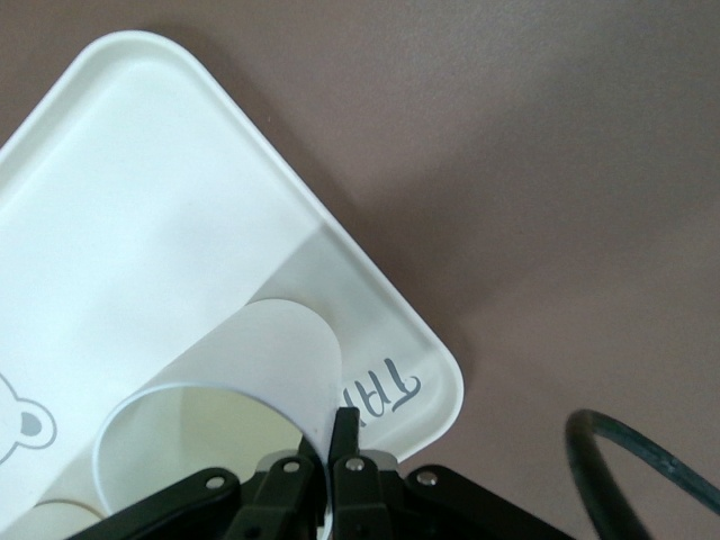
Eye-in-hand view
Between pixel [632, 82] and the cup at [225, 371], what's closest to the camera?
the cup at [225, 371]
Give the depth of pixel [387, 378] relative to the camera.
8.2in
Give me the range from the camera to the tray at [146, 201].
7.4in
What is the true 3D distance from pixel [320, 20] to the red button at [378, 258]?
not visible
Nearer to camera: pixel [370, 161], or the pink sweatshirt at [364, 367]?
not in view
